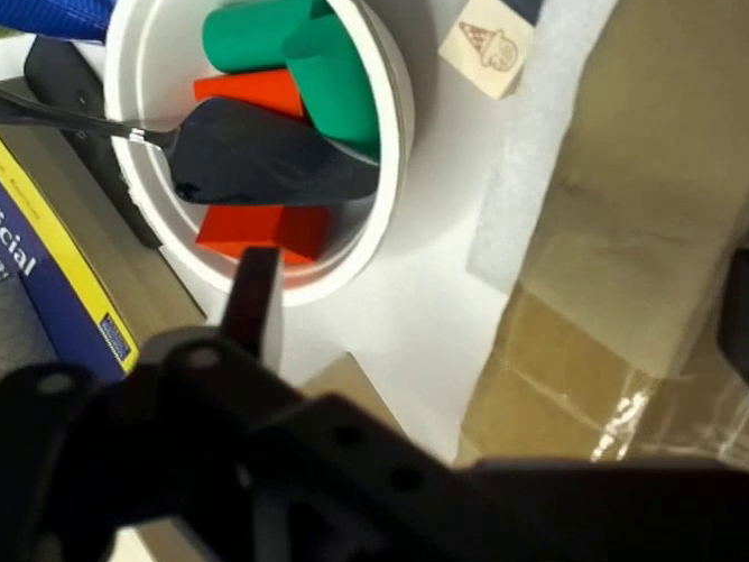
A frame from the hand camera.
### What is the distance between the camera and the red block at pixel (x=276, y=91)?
341 mm

